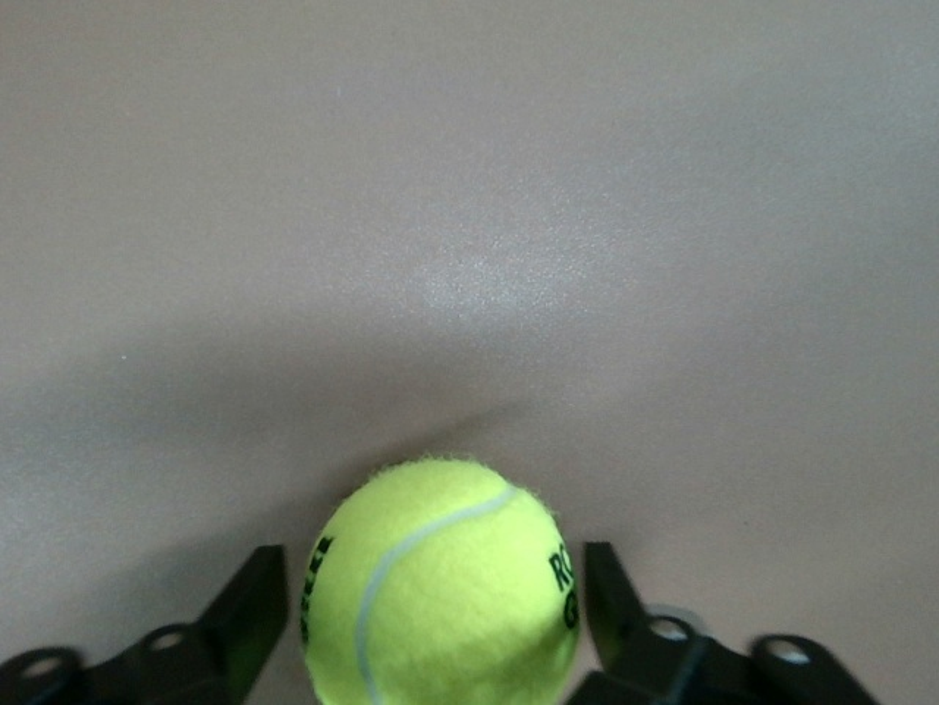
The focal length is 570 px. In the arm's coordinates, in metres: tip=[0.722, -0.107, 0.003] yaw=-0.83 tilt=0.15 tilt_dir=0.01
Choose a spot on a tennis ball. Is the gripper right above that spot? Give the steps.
Tennis ball: pixel (440, 582)
Where the gripper would land: (435, 561)
Error right in the picture: about -0.001 m
Error up in the picture: about 0.016 m (as if seen from straight overhead; perspective puts the point's pixel below the landing spot)
Picture right, in the arm's axes = (cos(yaw), sin(yaw)) = (cos(-0.83), sin(-0.83)) = (0.675, -0.738)
Picture up, in the arm's axes = (-sin(yaw), cos(yaw)) = (0.738, 0.675)
Move = error right * picture right + error up * picture up = -0.001 * (0.675, -0.738) + 0.016 * (0.738, 0.675) = (0.011, 0.012) m
Goal = tip + move = (0.722, -0.107) + (0.011, 0.012) = (0.733, -0.095) m
Distance to move = sqrt(0.011^2 + 0.012^2) = 0.016 m
Lined up (within 0.02 m)? 0.016 < 0.02, so yes
